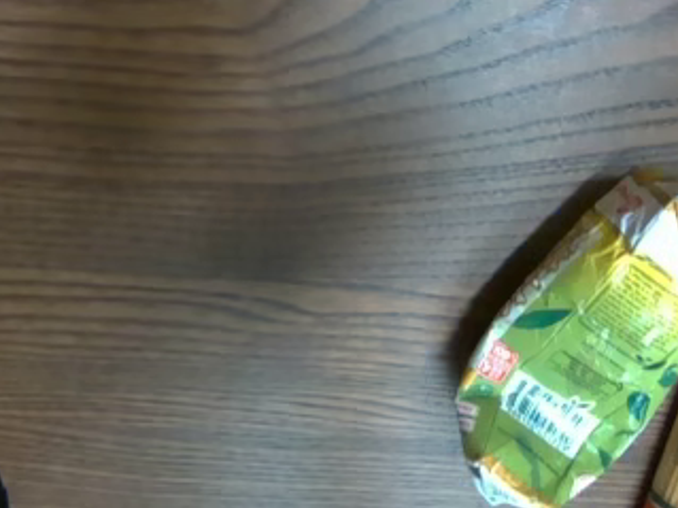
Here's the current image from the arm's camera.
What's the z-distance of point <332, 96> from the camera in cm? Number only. 26.2
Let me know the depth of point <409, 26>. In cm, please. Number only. 25.3
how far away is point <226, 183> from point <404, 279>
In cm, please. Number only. 8.2
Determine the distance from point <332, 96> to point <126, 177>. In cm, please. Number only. 8.7
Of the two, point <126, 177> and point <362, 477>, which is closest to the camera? point <126, 177>
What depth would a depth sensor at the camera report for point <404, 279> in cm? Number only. 28.5
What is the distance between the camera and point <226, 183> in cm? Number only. 27.4
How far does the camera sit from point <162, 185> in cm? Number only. 27.5
